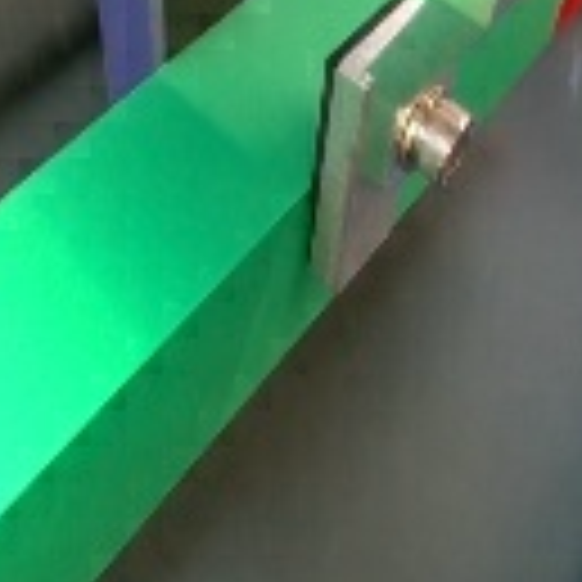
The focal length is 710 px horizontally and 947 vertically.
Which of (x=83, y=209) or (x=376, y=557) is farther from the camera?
(x=376, y=557)

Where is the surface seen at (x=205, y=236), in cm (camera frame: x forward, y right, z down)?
(14.3, -1.8, -0.8)

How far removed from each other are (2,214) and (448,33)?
0.091m

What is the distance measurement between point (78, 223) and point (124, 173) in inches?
0.55

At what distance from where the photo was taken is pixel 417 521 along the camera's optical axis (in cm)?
17.8

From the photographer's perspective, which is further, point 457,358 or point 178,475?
point 457,358

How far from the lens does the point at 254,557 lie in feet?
0.558

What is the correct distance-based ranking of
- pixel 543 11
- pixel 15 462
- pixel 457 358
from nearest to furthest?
pixel 15 462 → pixel 457 358 → pixel 543 11

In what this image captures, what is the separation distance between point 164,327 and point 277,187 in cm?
3.6

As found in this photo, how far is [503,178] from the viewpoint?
23.9cm

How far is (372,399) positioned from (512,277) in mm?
56

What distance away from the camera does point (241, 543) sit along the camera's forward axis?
0.172 m

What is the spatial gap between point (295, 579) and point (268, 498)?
0.056 ft

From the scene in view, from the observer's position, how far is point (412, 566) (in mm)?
172

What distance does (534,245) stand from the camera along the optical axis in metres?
0.225

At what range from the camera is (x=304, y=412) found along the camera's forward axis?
19.1 cm

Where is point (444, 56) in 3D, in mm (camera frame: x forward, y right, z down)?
(137, 29, -33)

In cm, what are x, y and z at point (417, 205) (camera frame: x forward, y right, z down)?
(23.1, 4.0, -2.0)

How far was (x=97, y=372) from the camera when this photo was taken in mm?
125

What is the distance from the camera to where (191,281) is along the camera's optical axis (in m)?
0.137

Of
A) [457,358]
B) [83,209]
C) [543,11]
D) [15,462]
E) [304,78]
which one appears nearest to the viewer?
[15,462]

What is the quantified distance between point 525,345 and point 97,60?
0.165 m

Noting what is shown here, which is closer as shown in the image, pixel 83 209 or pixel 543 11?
pixel 83 209
